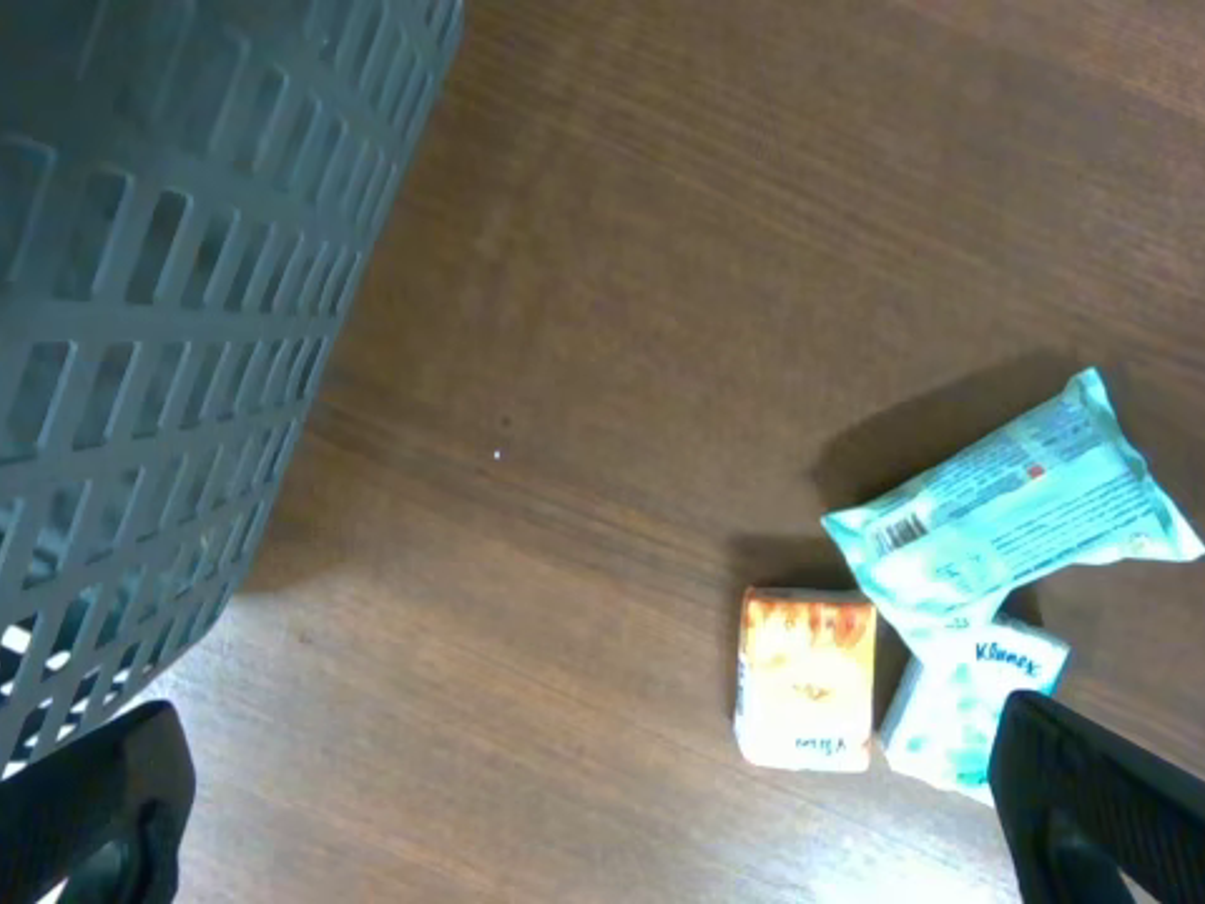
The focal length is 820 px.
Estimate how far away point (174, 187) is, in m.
0.188
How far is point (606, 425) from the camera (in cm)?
37.0
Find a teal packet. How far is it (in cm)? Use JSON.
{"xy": [1043, 500], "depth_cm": 32.0}
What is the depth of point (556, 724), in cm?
38.5
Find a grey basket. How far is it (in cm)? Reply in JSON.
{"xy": [96, 172], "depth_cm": 15.9}
